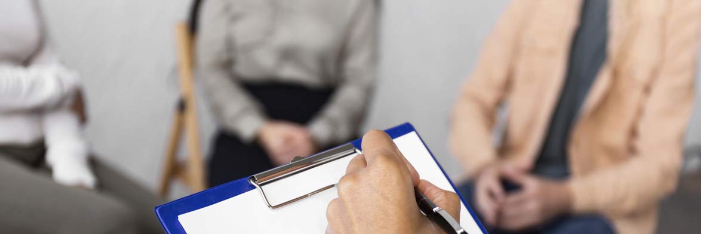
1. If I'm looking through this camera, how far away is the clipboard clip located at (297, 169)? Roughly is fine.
3 feet
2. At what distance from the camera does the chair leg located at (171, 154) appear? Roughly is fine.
6 feet
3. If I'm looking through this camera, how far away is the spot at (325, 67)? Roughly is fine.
6 feet
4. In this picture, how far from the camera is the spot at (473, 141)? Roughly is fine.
5 feet
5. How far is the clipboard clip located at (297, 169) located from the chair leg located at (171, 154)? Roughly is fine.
3 feet
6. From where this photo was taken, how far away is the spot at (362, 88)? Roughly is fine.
6 feet
